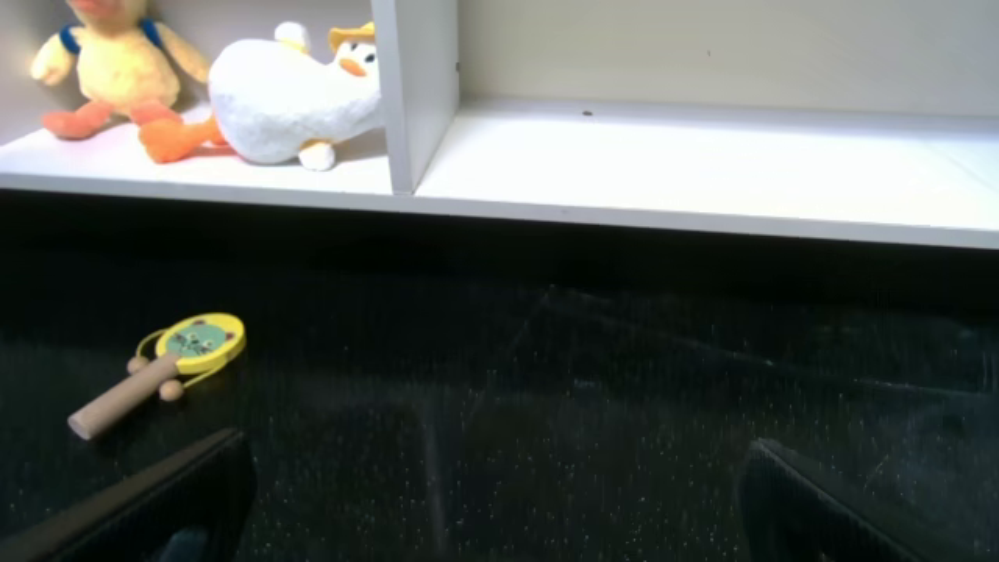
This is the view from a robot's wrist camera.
What's the approach-axis offset to the rattle at (164, 367) from the fingertips, in meters? Answer in a sentence.
Answer: Ignoring sideways offset, the rattle at (164, 367) is ahead of the fingertips along the gripper's axis by 0.163 m.
Tell me the sideways distance I'd have to cover to line up with the rattle at (164, 367). Report lengths in meters. Answer in a sentence.
Answer: Taken left-right from the claw, the rattle at (164, 367) is located 0.198 m to the left.
